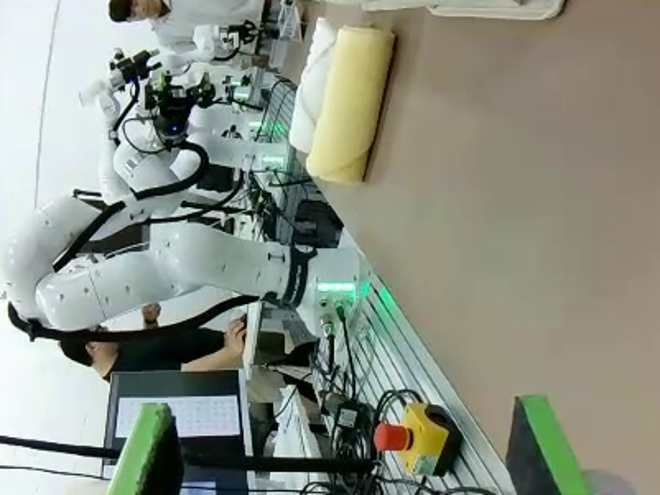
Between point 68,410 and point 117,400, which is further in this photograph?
point 68,410

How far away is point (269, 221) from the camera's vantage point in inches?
97.75

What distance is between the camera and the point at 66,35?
4.063 meters

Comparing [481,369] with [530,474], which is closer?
[530,474]

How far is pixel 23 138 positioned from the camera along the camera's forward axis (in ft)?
13.647

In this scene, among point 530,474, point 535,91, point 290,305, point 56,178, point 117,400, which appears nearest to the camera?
point 530,474

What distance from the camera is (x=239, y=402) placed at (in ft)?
4.929

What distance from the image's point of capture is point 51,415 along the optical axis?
3.416 m

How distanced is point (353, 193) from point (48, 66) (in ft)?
13.475

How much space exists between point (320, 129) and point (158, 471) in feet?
2.341

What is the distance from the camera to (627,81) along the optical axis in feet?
1.103

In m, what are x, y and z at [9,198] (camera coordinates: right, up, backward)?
(-2.533, 0.397, -4.238)

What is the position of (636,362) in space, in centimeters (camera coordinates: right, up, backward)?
(17.4, -6.5, -30.5)

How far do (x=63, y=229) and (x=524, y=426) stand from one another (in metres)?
1.167

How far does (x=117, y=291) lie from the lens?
1.077m

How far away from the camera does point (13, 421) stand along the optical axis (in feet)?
10.607

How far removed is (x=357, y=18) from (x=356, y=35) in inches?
10.17

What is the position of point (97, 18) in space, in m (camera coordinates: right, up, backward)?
(-1.783, 1.748, -4.111)

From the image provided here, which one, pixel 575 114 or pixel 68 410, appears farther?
pixel 68 410

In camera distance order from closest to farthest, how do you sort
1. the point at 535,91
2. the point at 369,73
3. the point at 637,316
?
the point at 637,316 → the point at 535,91 → the point at 369,73

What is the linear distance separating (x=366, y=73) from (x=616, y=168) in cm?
46.8

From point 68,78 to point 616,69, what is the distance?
4553mm

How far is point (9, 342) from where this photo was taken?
388.0 cm
